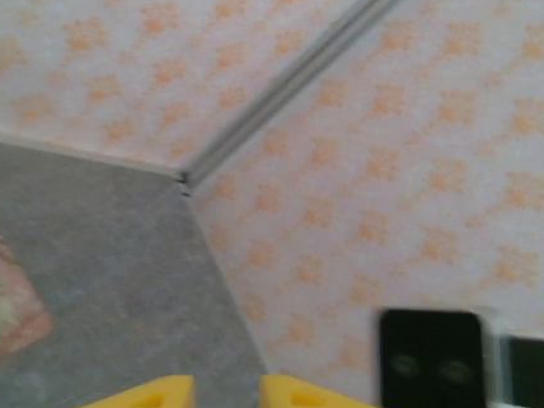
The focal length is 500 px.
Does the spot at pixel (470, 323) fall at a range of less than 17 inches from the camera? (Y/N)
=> Y
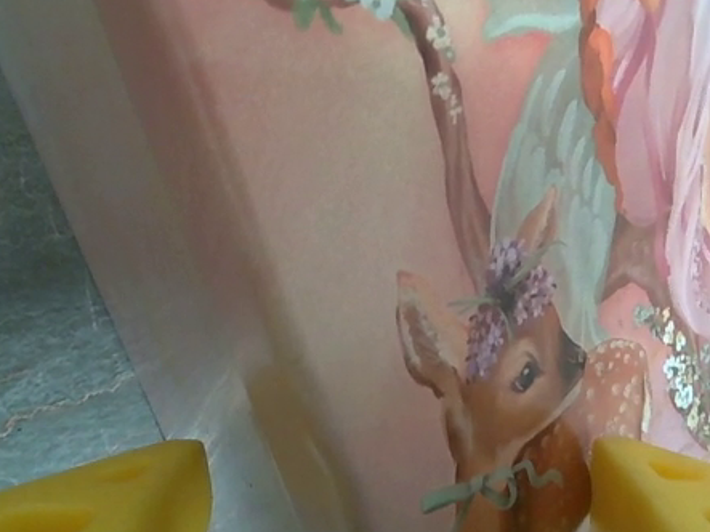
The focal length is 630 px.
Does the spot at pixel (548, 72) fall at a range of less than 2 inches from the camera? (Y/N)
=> N
